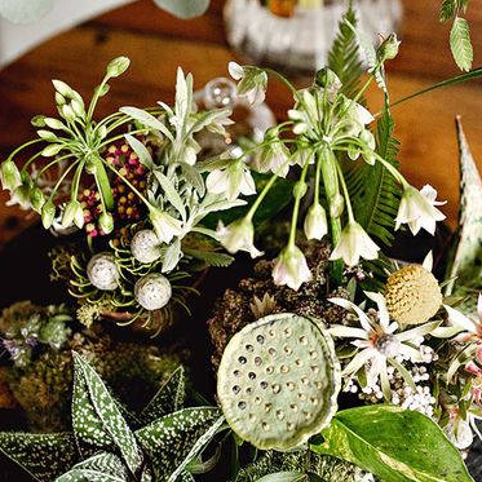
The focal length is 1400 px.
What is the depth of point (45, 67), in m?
1.174
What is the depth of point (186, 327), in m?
0.881
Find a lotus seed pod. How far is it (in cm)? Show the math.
Pixel: (278, 381)
Edge pixels: (261, 449), (296, 314)
Span in pixels = √((296 - 261)² + (449 - 314)²) = 139 px
Physical span ≈ 7.6 cm
Depth = focal length · physical span / span in pixels = 1400 · 7.6 / 139 = 76.5 cm
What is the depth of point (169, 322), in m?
0.874
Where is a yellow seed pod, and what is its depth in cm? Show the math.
Pixel: (412, 295)
Edge pixels: (408, 265), (416, 323)
Span in pixels = √((416 - 408)² + (323 - 265)²) = 59 px
Physical span ≈ 3.3 cm
Depth = focal length · physical span / span in pixels = 1400 · 3.3 / 59 = 78.3 cm
